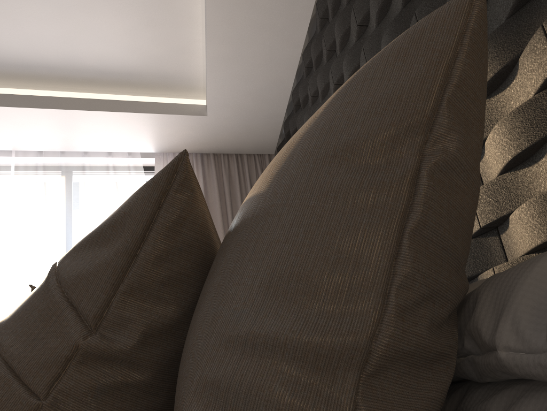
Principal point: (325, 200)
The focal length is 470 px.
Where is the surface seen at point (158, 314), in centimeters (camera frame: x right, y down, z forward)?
(-21, 14, 58)

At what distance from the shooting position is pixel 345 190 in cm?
46

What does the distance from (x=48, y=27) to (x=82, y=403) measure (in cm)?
256

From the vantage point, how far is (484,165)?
1.22 meters

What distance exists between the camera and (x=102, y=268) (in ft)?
1.88

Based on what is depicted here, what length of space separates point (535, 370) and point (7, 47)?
3074mm

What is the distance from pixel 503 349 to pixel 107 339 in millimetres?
440

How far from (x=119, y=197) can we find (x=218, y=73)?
4.12ft

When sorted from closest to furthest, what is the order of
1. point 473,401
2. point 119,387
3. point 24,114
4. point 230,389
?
point 230,389 < point 473,401 < point 119,387 < point 24,114

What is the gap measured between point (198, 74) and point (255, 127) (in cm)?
58

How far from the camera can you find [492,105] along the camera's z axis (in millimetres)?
1158

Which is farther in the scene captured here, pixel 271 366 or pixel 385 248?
pixel 385 248

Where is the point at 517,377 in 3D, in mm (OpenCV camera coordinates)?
(182, 167, 445)

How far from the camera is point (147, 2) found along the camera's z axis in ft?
8.08

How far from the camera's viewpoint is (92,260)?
1.93 feet

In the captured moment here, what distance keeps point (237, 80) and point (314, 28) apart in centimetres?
57

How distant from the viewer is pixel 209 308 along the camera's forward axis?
47cm

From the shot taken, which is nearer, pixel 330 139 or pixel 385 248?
pixel 385 248

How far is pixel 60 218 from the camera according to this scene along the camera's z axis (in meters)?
3.17

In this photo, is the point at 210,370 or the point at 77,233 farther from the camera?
the point at 77,233

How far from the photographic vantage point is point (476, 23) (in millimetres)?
499

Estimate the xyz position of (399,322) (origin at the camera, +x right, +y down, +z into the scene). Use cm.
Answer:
(7, 11, 42)

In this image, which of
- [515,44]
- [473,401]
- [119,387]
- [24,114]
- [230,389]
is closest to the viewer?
[230,389]
